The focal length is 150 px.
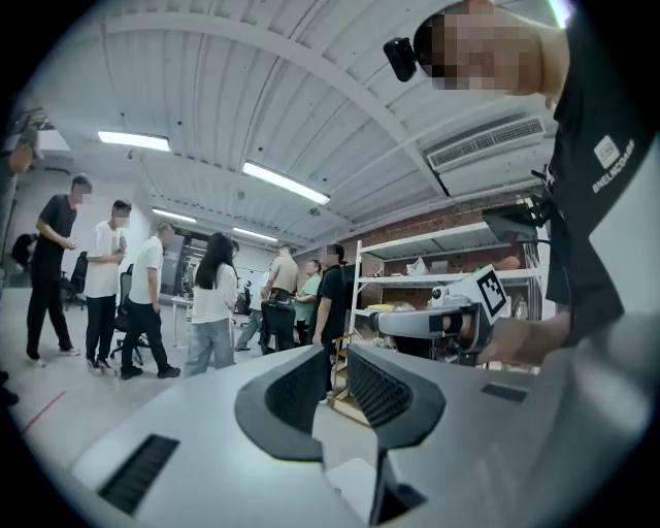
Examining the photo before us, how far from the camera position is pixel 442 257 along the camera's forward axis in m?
1.804

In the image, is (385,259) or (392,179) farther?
(385,259)

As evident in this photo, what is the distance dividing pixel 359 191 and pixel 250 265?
4011 millimetres

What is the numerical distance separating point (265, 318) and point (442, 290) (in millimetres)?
1903

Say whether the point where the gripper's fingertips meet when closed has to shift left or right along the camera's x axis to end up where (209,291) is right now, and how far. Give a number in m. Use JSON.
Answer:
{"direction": "left", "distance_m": 0.935}

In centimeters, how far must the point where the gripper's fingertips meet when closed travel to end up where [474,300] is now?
17.2

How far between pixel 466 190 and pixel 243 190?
3564 mm

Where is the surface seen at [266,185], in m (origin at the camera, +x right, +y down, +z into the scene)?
(-1.135, -1.415, 2.401)

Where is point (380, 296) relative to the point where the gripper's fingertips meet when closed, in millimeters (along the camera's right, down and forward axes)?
(775, 437, 2359)

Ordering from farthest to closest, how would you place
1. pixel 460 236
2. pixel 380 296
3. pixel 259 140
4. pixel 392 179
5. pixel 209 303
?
1. pixel 380 296
2. pixel 392 179
3. pixel 259 140
4. pixel 460 236
5. pixel 209 303

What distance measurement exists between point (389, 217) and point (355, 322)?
1.986 meters

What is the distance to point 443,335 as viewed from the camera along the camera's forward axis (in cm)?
14.9

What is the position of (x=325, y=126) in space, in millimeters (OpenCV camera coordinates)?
(-75, -1535, 1359)

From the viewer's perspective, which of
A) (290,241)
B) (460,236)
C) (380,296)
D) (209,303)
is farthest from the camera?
(290,241)

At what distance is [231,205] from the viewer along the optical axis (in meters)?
3.164

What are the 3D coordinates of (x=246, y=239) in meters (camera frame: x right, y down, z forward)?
(-2.770, -0.877, 4.664)

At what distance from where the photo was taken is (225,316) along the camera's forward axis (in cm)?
105.3

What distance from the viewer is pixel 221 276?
3.417 feet

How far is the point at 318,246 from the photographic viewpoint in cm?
438.4

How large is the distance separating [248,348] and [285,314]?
1.508 meters

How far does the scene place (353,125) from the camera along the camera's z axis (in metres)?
1.319

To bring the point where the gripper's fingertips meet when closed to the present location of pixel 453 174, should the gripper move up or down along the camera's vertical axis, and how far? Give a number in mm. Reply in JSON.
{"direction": "up", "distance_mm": 1086}

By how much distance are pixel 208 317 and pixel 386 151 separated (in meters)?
2.480

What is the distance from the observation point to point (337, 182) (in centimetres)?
225.4

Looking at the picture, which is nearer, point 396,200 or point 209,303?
point 209,303

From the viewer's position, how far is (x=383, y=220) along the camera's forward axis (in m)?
2.630

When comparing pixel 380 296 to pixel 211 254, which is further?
pixel 380 296
